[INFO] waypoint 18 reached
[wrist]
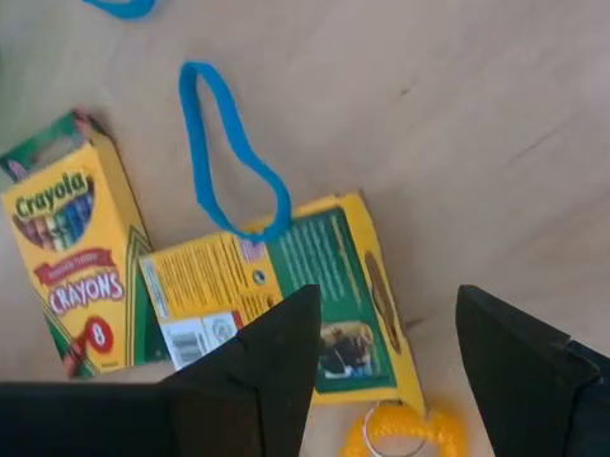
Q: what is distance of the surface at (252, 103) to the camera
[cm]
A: About 15.5 cm.
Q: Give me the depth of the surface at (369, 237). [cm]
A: About 13.3 cm.
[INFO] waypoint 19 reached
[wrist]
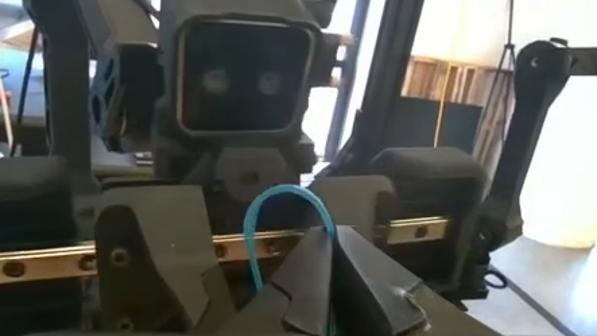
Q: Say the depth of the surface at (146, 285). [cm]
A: About 12.5 cm.
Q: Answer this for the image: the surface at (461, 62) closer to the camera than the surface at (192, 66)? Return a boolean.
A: False
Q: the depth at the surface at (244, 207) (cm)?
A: About 15.7 cm.
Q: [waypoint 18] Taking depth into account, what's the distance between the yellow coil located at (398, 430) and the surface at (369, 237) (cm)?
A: About 7.1 cm.
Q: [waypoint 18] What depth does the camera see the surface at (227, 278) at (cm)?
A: About 15.9 cm.
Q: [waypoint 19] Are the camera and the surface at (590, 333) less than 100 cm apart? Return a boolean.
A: False
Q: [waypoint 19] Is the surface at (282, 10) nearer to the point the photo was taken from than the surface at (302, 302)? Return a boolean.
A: False
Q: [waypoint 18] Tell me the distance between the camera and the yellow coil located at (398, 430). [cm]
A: About 14.3 cm.
